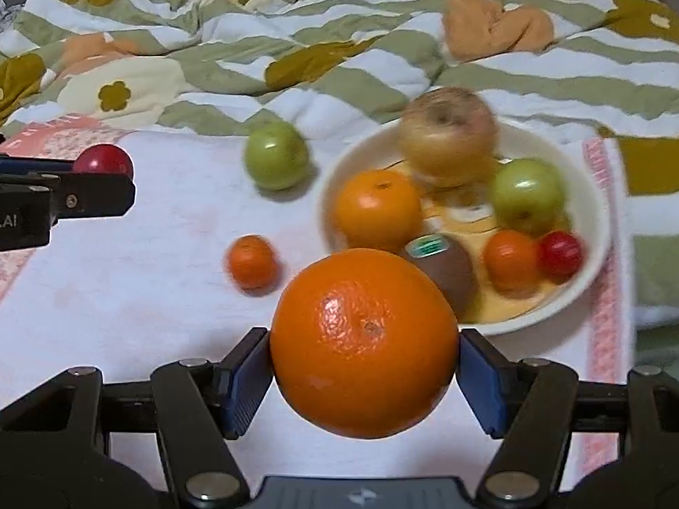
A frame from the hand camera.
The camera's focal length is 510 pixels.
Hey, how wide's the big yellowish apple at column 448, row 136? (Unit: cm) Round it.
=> The big yellowish apple at column 448, row 136 measures 7 cm across.
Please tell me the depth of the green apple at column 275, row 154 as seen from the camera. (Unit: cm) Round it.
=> Relative to the camera, the green apple at column 275, row 154 sits at a depth of 38 cm.
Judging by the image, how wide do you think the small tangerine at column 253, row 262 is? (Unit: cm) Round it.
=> For the small tangerine at column 253, row 262, the width is 3 cm.
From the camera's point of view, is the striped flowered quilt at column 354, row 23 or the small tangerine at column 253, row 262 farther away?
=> Looking at the small tangerine at column 253, row 262 and the striped flowered quilt at column 354, row 23, the one further back is the striped flowered quilt.
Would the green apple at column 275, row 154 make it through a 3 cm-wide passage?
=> No.
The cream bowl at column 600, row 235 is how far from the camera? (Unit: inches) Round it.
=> Seen from the camera, the cream bowl at column 600, row 235 lies at a depth of 12 in.
